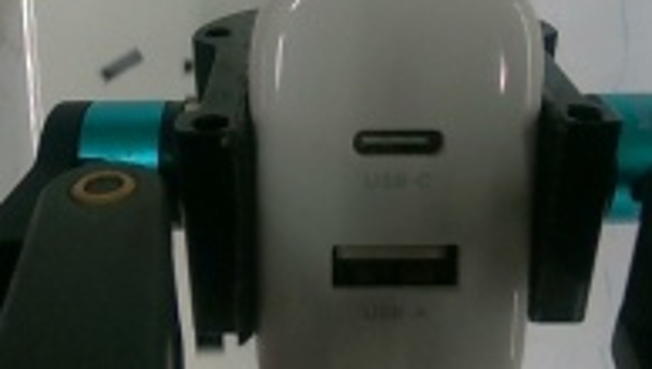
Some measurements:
Looking at this photo, what's the depth of the white charger @ (394, 209)?
a) 4.4 centimeters
b) 9.3 centimeters
c) 2.1 centimeters
d) 19.7 centimeters
Answer: b)
What's the range from the camera to pixel (482, 8)?
a) 8.7 centimeters
b) 5.2 centimeters
c) 14.7 centimeters
Answer: a)
Depth reading at pixel (425, 152)?
a) 9.1 centimeters
b) 4.2 centimeters
Answer: a)
